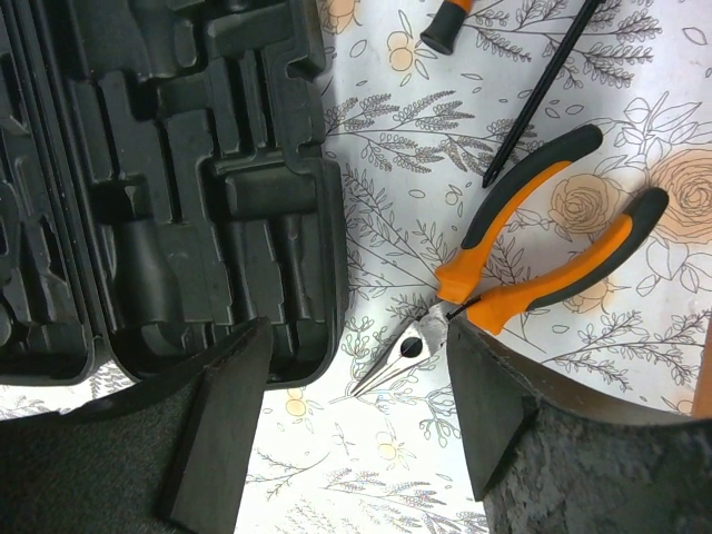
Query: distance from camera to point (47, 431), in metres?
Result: 0.045 m
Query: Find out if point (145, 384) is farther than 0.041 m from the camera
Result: Yes
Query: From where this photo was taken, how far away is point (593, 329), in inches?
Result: 7.8 in
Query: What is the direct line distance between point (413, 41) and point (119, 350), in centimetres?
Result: 22.4 cm
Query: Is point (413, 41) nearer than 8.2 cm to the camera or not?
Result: No
